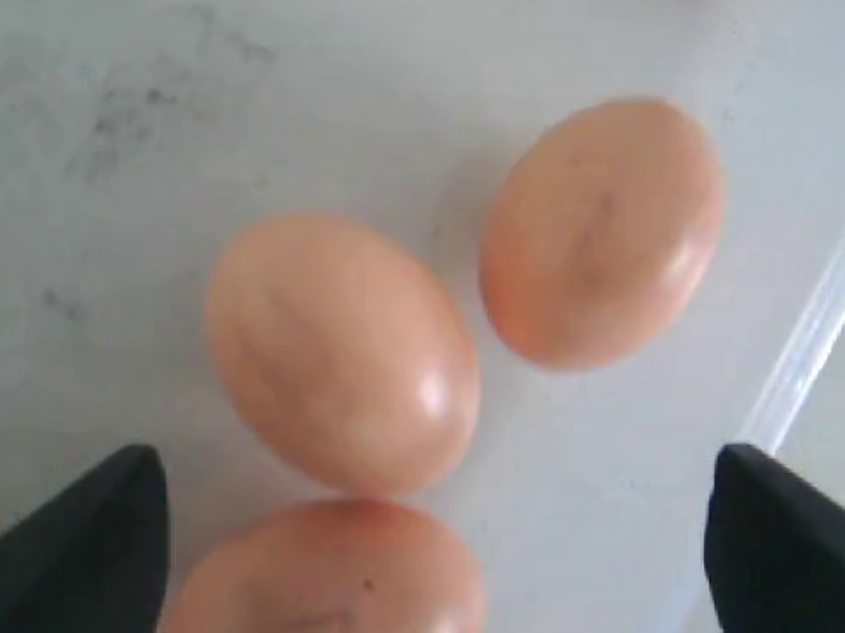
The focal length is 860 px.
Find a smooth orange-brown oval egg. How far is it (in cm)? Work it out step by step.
Position in the image: (344, 347)
Opposite edges: (226, 248), (459, 458)
Apparent size = √((459 − 226)² + (458 − 248)²) = 314 px
True size ≈ 5.5 cm
Depth = focal length × true size ÷ apparent size = 860 × 5.5 ÷ 314 = 15.1 cm
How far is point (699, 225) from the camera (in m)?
0.157
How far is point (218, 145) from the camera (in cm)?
17.4
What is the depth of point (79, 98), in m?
0.167
